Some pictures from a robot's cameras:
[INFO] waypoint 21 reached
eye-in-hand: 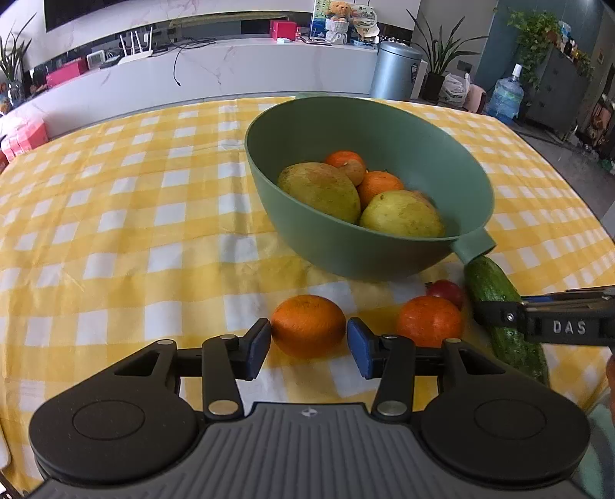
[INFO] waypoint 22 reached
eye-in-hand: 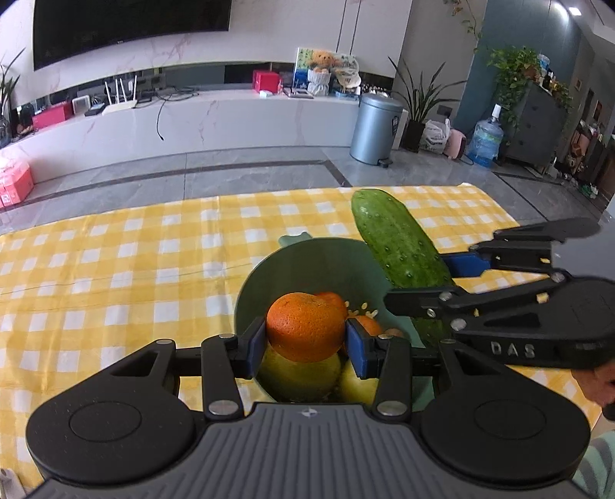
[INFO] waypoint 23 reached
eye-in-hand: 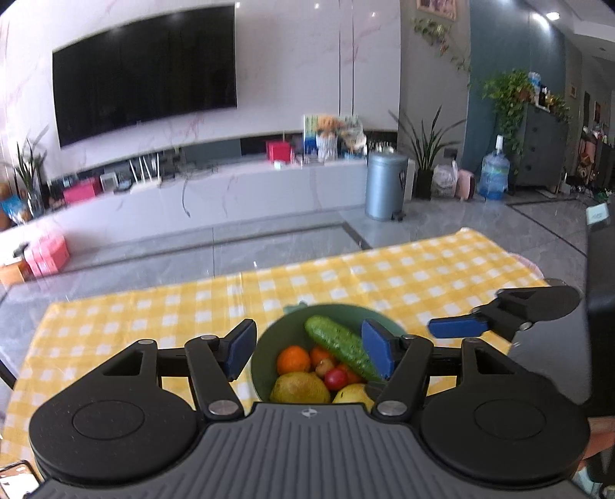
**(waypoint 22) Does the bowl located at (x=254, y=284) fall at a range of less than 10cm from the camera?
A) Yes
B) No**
B

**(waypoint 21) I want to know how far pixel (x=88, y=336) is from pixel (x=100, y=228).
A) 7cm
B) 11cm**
B

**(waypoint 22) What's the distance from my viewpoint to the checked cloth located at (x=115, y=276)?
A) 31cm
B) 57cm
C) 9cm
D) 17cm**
A

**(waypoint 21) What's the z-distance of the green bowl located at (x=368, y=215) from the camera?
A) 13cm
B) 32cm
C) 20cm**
C

